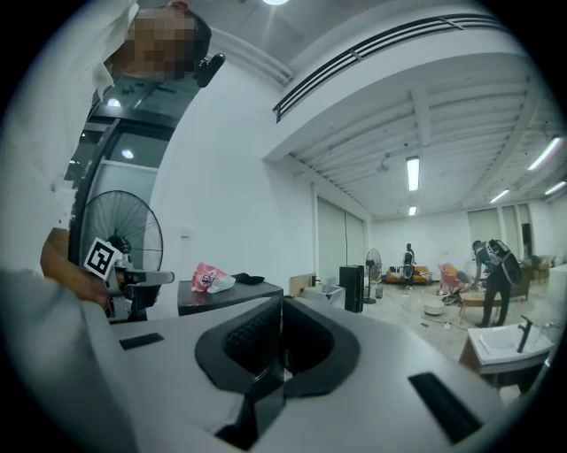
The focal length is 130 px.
Depth order question: does the spot at pixel (328, 147) come after the spot at pixel (395, 278) going away from the camera? Write 1 for yes and 0 for no.

0

Measure the straight-line distance from the spot at pixel (306, 220) to the spot at pixel (380, 269). [metres] Just the number.

4.99

Tell me which of the spot at pixel (380, 269) and the spot at pixel (256, 212) is more distant from the lens.

spot at pixel (380, 269)

Which one is less deep in the scene, the spot at pixel (253, 272) or the spot at pixel (306, 220)?

spot at pixel (253, 272)

Less than 0.8 m between the lens and the spot at pixel (210, 150)? Write 1 for yes and 0 for no.

0

